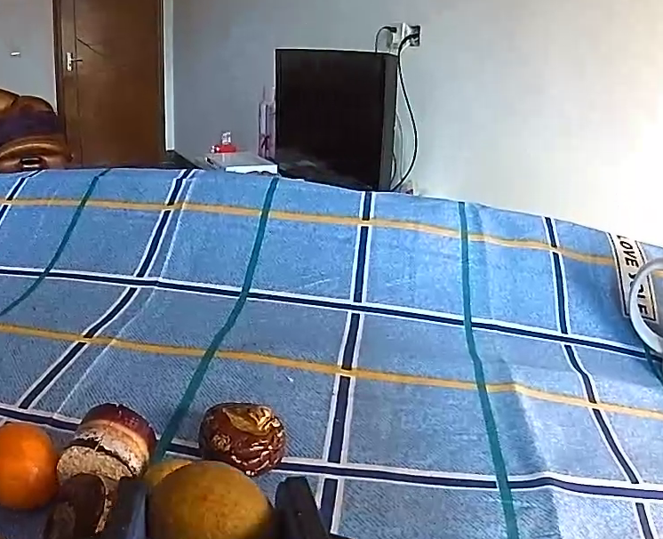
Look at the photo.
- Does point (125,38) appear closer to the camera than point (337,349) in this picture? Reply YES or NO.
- NO
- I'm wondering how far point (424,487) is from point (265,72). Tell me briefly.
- approx 272.7 cm
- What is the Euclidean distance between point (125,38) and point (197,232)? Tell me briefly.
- Estimated: 428.4 cm.
